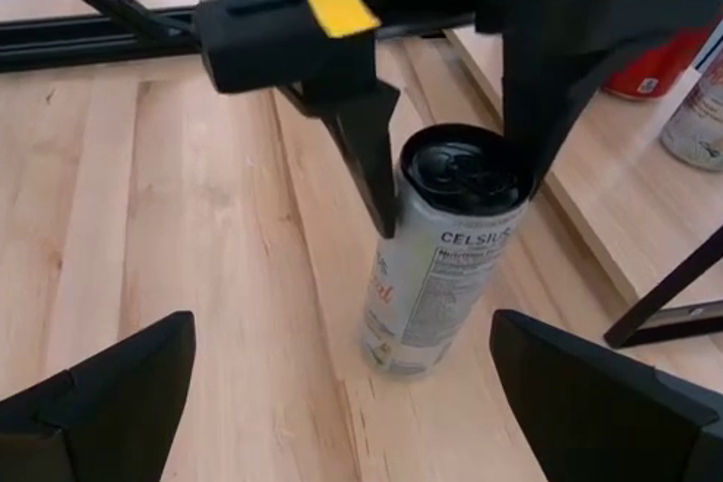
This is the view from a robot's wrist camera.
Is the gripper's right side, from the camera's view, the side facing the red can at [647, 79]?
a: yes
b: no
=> a: yes
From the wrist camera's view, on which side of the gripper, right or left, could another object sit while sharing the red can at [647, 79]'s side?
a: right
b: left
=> a: right
